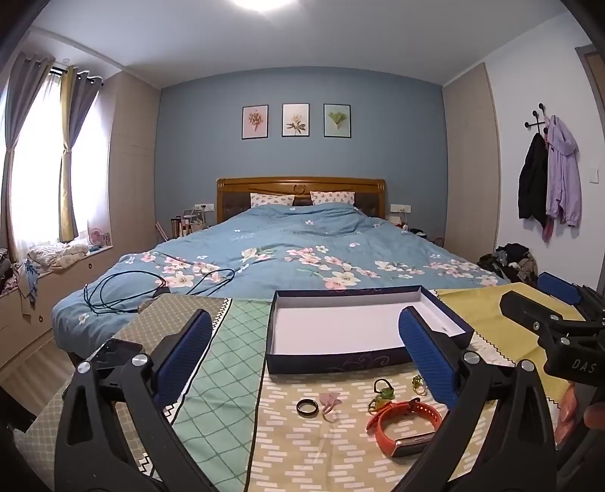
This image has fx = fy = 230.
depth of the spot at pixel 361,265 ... 0.968 m
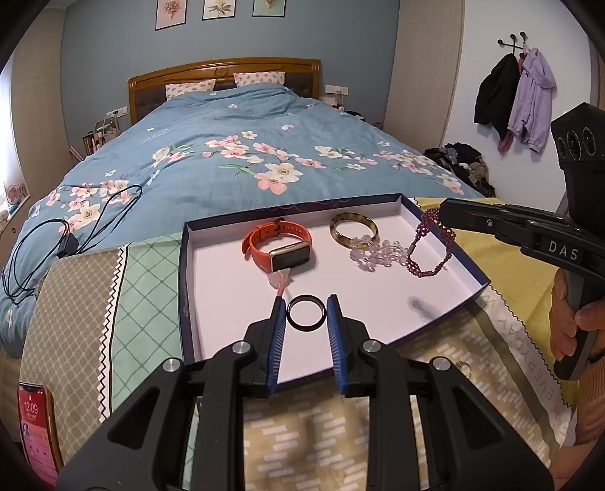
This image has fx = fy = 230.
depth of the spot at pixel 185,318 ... 0.154 m
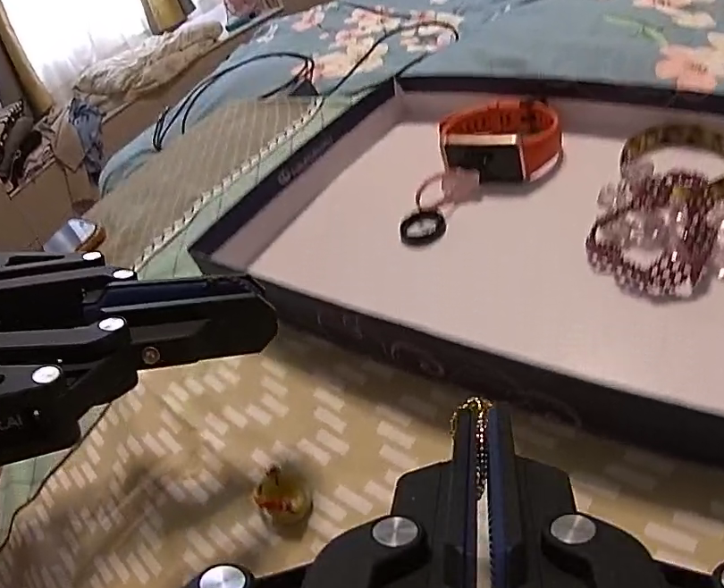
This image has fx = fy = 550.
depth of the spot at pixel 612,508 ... 0.140 m
